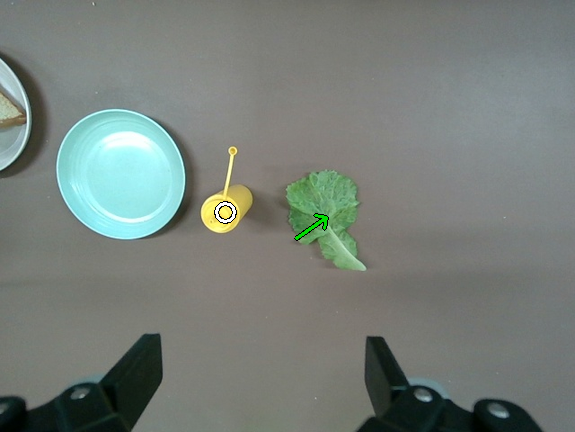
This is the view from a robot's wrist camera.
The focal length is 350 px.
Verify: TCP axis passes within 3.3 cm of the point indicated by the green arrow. no
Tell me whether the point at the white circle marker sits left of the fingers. yes
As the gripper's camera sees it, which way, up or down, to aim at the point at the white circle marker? up
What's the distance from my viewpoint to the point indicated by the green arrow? 54.1 cm
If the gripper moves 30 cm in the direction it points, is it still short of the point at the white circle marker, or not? no
